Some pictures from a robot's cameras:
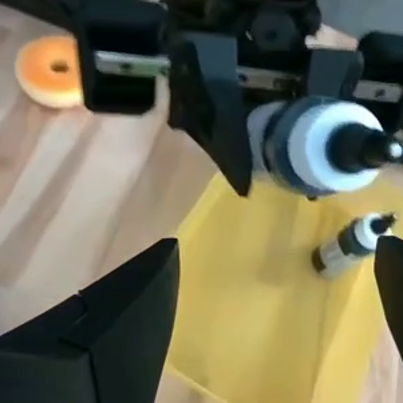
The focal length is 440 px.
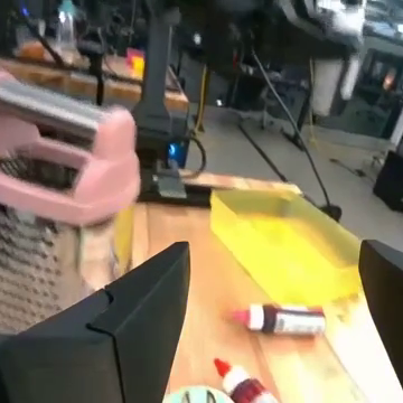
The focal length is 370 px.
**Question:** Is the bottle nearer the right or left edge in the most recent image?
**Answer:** Right

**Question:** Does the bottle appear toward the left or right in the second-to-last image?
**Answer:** Right

